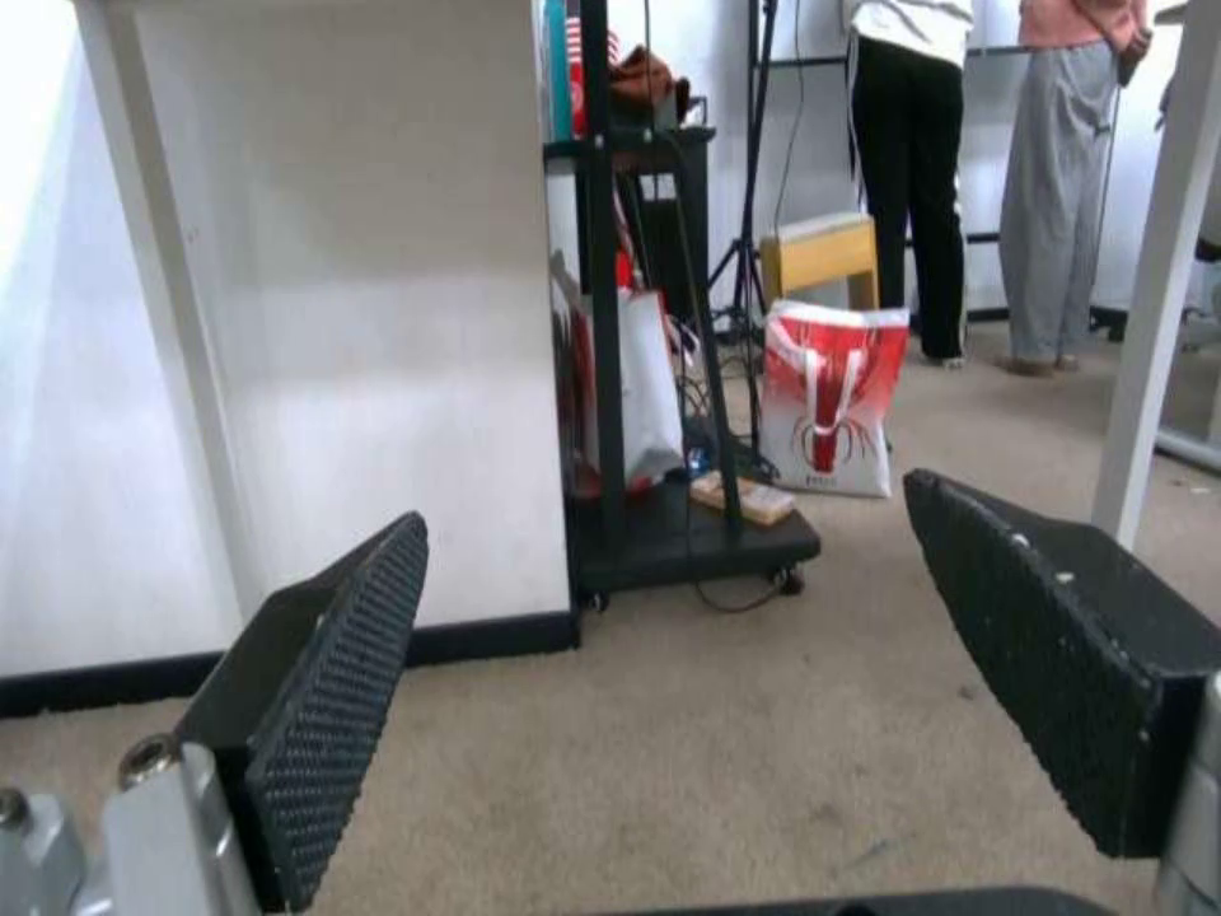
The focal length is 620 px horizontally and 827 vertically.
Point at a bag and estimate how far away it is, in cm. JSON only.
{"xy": [833, 360], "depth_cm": 130.3}
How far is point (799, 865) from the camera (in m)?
0.604
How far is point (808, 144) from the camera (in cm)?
276.5
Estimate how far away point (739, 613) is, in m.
0.999
